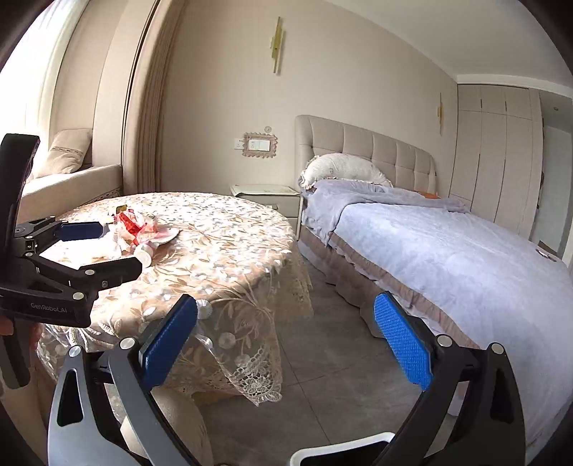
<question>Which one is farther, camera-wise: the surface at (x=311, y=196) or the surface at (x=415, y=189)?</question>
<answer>The surface at (x=415, y=189)</answer>
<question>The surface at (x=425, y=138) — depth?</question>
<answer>Approx. 7.0 feet</answer>
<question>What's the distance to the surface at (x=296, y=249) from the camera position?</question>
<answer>Approx. 1.5 feet</answer>
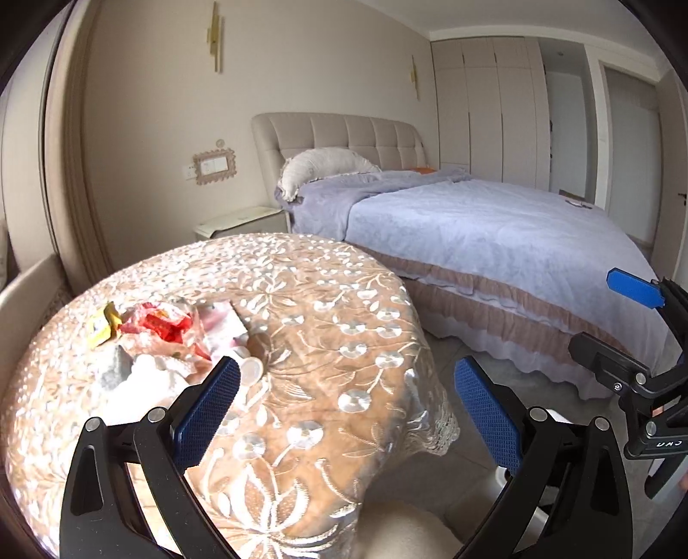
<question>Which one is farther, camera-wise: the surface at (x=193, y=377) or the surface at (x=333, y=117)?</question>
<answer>The surface at (x=333, y=117)</answer>
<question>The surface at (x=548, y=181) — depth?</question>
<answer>Approx. 7.2 feet</answer>
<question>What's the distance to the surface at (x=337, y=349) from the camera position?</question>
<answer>Approx. 0.8 feet</answer>
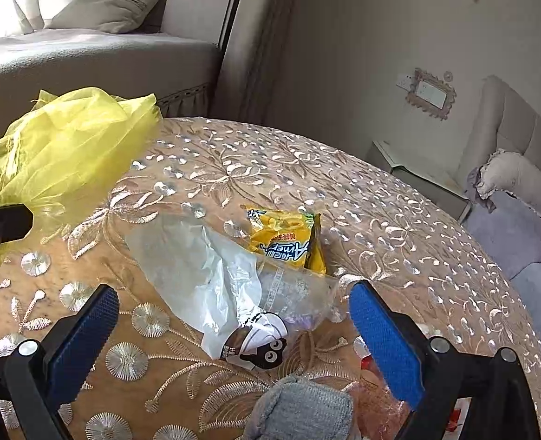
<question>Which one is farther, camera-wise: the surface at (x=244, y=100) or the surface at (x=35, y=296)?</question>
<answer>The surface at (x=244, y=100)</answer>
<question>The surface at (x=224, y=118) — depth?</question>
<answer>Approx. 2.9 feet</answer>
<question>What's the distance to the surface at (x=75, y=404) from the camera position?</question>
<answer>Approx. 0.3 feet</answer>
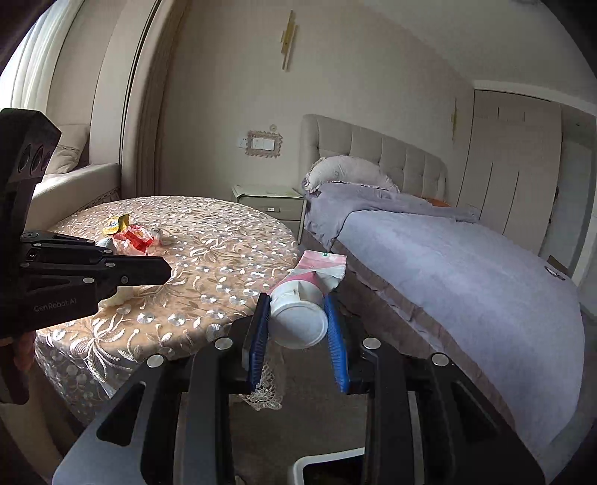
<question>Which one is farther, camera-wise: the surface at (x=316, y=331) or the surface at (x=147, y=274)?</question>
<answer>The surface at (x=147, y=274)</answer>
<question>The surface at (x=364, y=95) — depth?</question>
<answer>Approx. 5.5 feet</answer>
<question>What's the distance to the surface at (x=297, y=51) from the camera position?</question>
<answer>Approx. 4.4 feet</answer>
